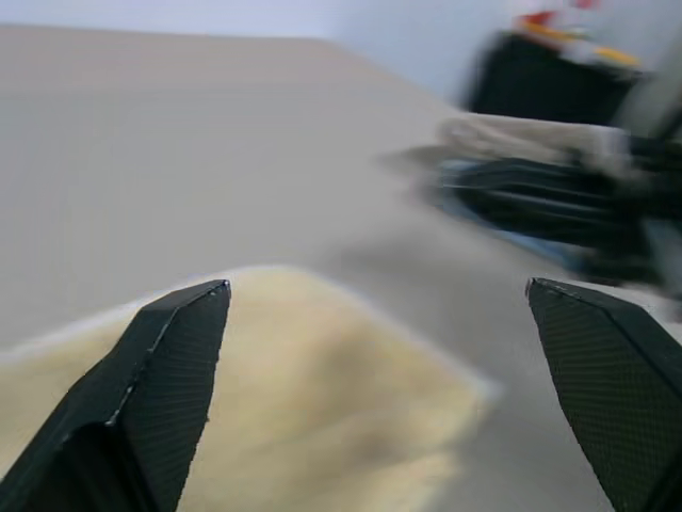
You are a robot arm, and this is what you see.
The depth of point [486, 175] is 17.1cm.
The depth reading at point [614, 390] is 7.0cm.
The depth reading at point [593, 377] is 7.6cm.
